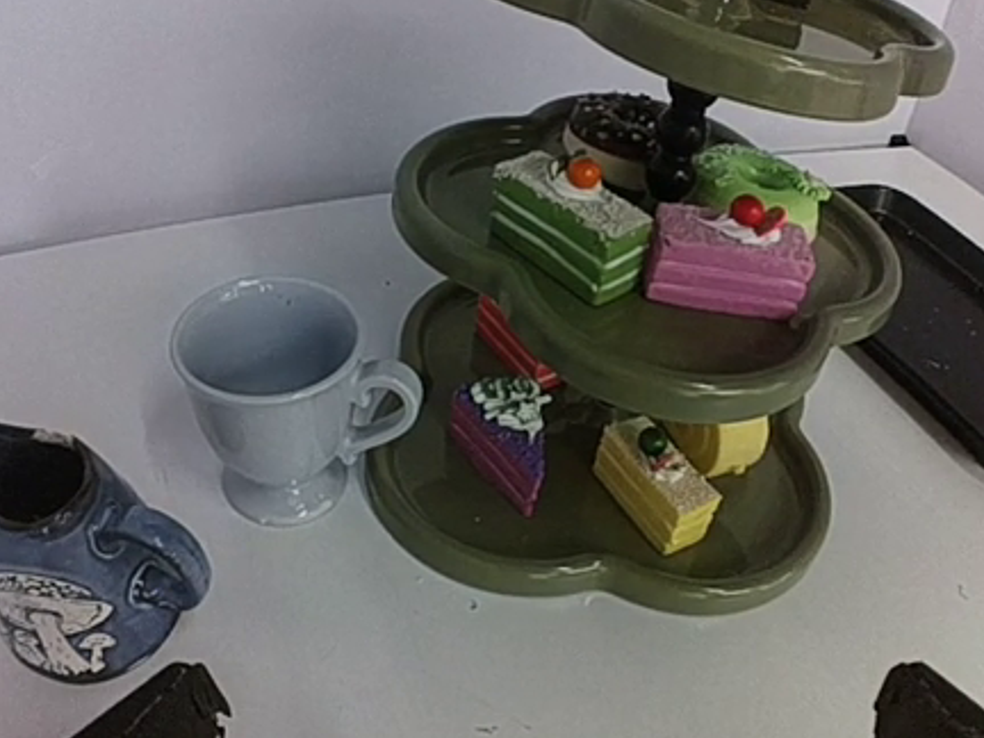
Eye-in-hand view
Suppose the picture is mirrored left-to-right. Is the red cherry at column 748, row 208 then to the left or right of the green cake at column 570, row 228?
Left.
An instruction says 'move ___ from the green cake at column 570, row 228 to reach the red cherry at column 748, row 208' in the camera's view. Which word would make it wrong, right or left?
Left.
